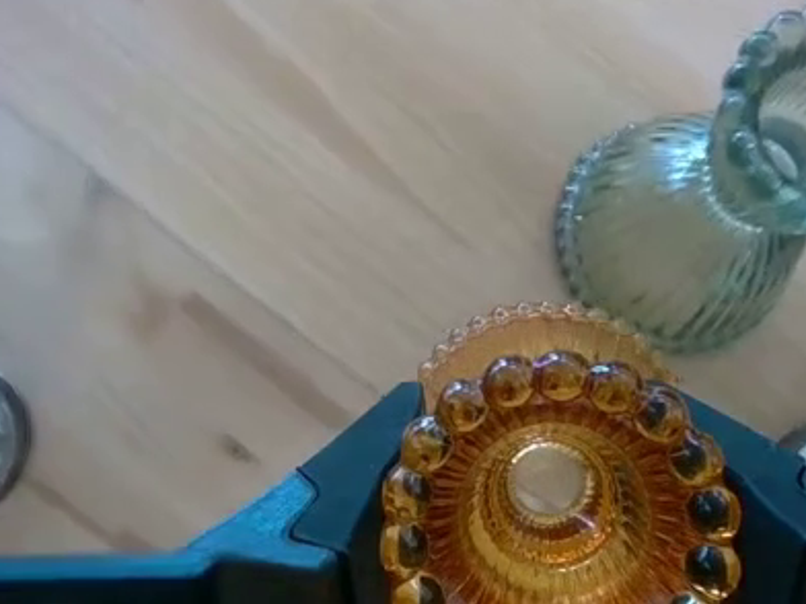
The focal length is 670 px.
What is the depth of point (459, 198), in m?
0.191
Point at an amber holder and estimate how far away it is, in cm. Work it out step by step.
Pixel: (576, 586)
Opposite edges: (383, 491), (726, 491)
Apparent span = 726 - 383 = 343 px
Actual span ≈ 3.7 cm
Depth = focal length * actual span / apparent span = 670 * 3.7 / 343 = 7.2 cm
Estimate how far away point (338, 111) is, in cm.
19.2
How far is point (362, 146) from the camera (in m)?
0.191
